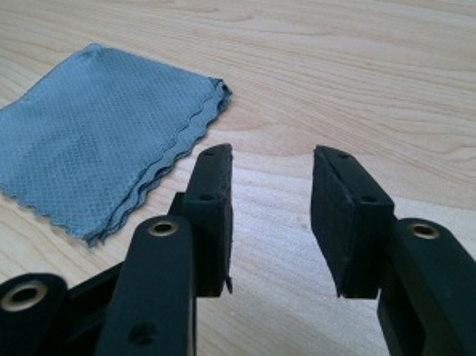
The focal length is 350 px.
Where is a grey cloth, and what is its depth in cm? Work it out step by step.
Location: (76, 149)
Edge pixels: (19, 203), (149, 61)
Apparent size = √((149 - 19)² + (203 - 61)²) = 193 px
Physical size ≈ 12.1 cm
Distance = focal length · physical size / apparent size = 350 · 12.1 / 193 = 21.9 cm
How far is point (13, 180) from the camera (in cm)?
19.5
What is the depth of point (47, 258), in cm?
16.6
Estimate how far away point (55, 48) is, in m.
0.281
